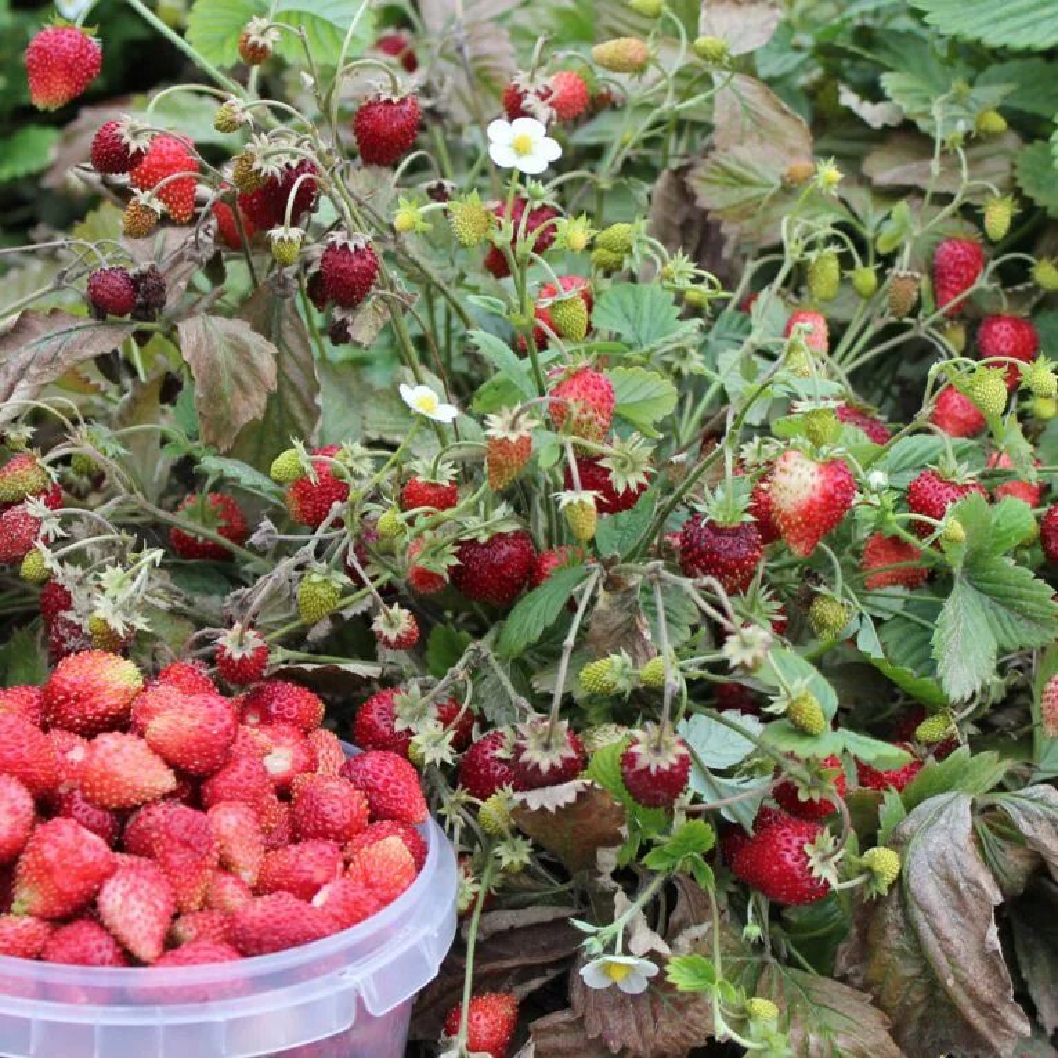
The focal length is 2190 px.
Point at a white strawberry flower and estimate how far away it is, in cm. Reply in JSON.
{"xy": [522, 145], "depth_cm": 47.3}
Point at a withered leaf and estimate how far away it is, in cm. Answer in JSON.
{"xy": [227, 374], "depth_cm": 50.6}
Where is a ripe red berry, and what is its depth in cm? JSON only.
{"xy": [61, 65], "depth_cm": 51.1}
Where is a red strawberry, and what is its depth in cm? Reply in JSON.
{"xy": [137, 907], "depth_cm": 41.4}
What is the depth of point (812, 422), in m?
0.452
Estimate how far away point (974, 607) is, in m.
0.494
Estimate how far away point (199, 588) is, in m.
0.530
